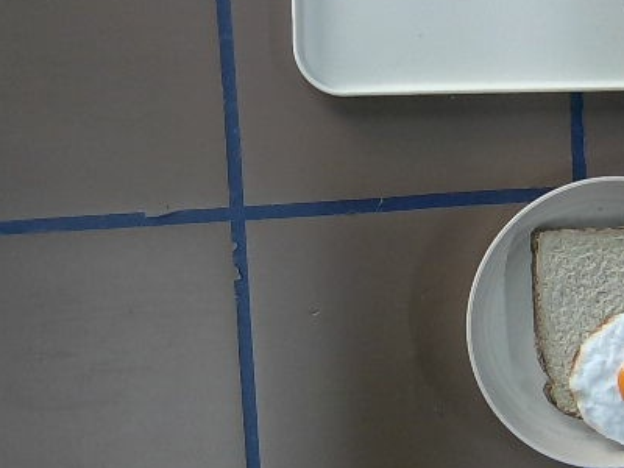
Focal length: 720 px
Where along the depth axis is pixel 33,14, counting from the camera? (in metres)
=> About 0.51m
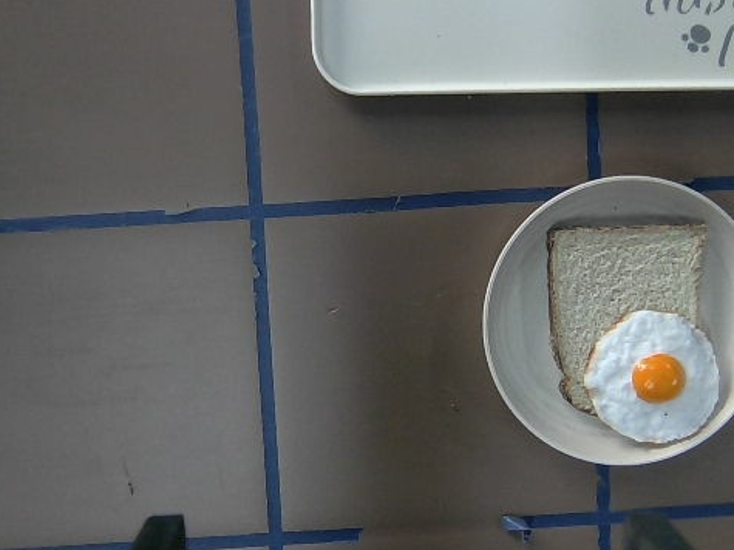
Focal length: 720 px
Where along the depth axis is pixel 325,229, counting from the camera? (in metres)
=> About 0.51m
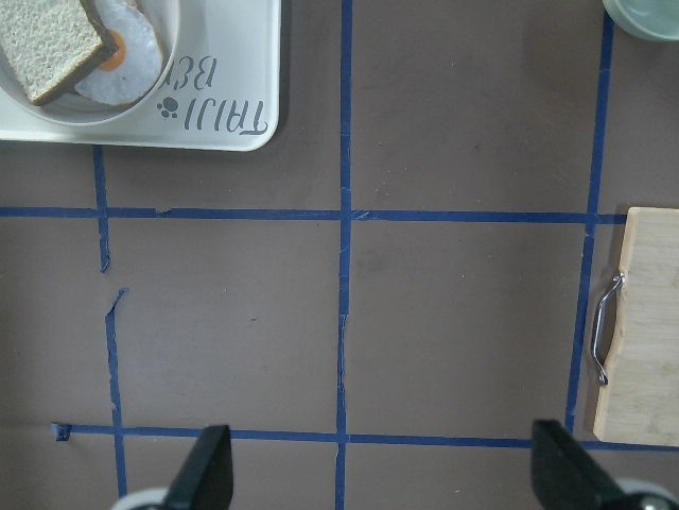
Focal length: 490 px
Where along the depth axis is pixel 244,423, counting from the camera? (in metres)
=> About 0.53m
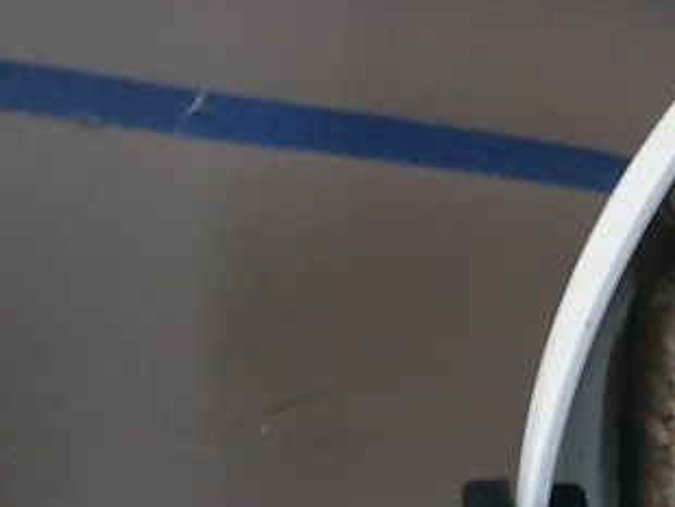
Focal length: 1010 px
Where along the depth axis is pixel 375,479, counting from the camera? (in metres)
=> About 0.24m
